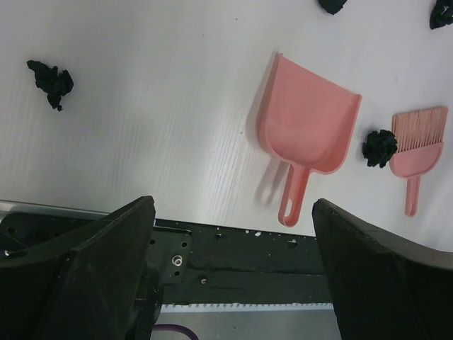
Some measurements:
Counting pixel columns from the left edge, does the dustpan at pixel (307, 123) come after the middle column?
yes
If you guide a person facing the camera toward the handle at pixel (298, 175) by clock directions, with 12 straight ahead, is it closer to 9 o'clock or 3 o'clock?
9 o'clock
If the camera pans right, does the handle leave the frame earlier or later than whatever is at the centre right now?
later
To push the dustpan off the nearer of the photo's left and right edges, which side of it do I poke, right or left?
left
